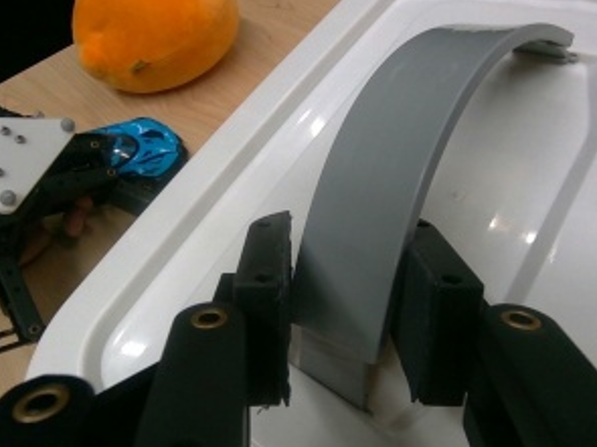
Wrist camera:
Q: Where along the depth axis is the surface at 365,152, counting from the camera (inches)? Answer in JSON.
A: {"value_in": 3.4}
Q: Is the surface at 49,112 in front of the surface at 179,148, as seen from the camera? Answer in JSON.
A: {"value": false}
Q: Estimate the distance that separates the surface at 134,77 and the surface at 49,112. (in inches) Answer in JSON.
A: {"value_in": 4.3}
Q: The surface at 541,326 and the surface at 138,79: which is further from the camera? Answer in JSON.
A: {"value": "surface at 138,79"}
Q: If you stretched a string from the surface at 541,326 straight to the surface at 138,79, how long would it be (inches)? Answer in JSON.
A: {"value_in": 15.3}
